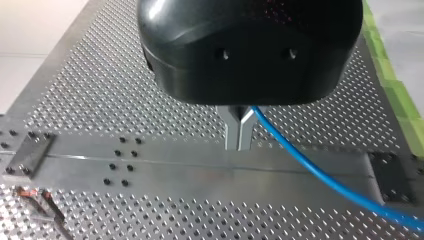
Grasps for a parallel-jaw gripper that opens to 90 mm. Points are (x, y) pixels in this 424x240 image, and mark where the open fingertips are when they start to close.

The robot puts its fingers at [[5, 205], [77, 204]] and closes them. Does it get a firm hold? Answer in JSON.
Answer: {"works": true}

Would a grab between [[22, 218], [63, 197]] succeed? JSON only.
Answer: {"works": true}

